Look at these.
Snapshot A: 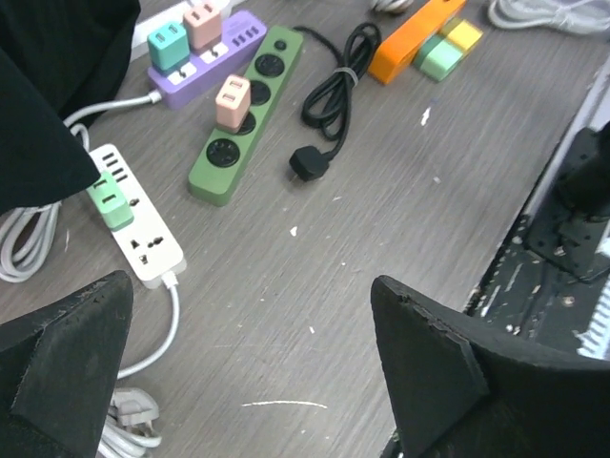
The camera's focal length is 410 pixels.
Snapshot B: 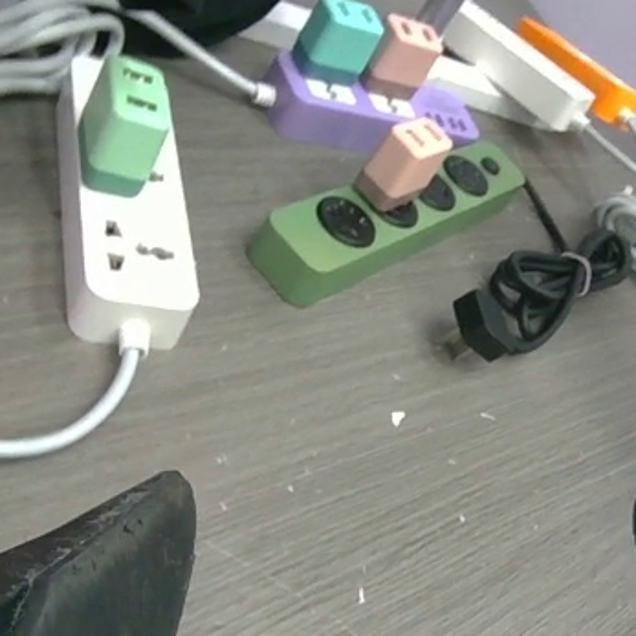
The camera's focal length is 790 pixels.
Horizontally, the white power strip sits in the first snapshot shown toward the left.
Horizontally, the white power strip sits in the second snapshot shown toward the left.
